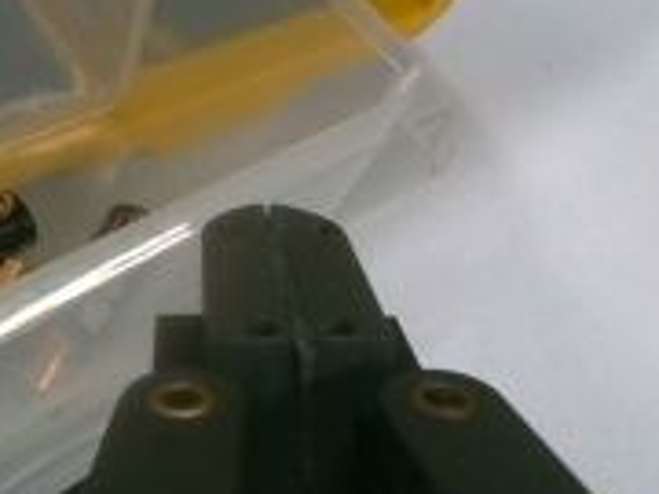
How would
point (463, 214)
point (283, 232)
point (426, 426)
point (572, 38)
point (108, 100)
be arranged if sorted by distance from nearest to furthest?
point (426, 426) → point (283, 232) → point (108, 100) → point (463, 214) → point (572, 38)

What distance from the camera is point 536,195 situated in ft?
0.941

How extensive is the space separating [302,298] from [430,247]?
6.70 inches

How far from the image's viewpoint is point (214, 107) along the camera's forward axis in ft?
0.712

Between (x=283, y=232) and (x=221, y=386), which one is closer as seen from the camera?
(x=221, y=386)

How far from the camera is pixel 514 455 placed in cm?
7.0

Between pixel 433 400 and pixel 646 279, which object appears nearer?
pixel 433 400

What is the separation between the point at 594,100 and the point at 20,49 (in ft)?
0.754

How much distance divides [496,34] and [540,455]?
283 mm

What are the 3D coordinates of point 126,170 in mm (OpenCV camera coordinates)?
(-60, -22, 225)

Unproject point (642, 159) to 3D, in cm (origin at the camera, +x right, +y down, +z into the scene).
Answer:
(11.4, -3.3, 32.0)

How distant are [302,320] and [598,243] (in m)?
0.220

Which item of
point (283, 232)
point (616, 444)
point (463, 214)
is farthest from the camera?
point (463, 214)

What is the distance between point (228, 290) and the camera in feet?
0.289

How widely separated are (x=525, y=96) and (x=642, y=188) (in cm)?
5.3

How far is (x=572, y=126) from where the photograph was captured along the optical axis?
31.5 centimetres

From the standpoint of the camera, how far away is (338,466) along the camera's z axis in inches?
3.23

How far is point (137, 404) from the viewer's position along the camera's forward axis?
72 mm

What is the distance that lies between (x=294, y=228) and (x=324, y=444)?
0.035m

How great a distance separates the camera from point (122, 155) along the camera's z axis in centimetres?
22.6

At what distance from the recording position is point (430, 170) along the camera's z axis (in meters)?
0.274

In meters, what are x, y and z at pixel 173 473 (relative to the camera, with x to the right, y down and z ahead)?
(-0.013, 0.018, 0.063)

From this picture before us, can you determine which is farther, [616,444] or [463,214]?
[463,214]
